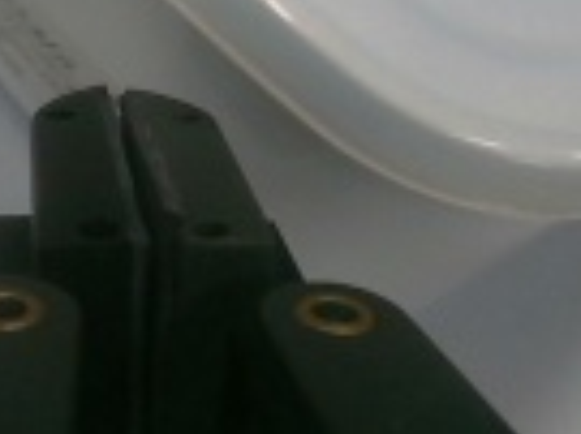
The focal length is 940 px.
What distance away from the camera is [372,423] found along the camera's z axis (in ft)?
0.215

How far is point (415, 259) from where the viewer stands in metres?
0.160

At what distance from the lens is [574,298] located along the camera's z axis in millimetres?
169

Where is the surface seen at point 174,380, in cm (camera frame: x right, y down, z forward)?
(-1.0, 1.4, 8.3)

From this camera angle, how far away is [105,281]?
8.2 cm

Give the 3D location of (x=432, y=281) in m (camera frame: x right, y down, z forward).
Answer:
(0.021, 0.010, 0.160)

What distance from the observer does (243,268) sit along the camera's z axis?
0.083 metres

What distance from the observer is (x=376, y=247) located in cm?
15.6

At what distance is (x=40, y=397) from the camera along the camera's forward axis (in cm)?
6.5

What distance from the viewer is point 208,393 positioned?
84mm

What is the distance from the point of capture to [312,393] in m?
0.068
